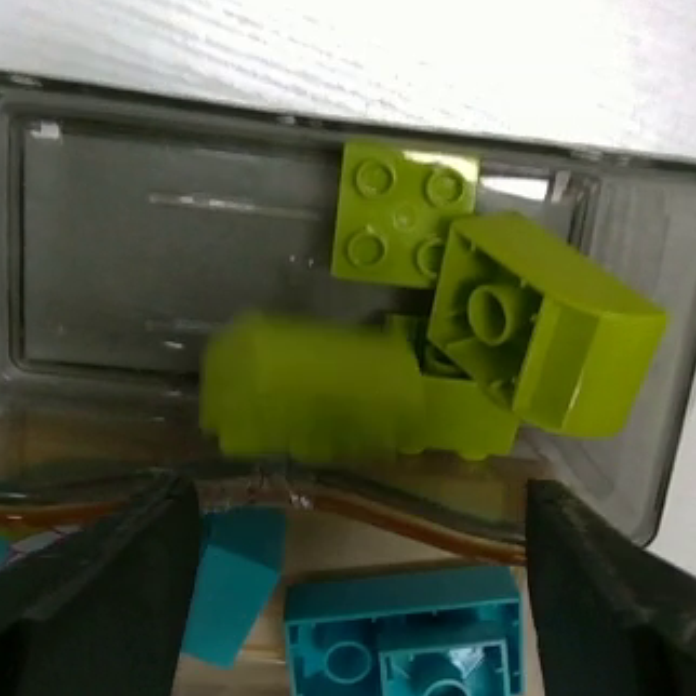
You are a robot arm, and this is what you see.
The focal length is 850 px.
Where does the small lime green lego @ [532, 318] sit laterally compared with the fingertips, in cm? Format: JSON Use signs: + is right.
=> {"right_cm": 3.5}
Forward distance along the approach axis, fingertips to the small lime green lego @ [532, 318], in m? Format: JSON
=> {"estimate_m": 0.046}
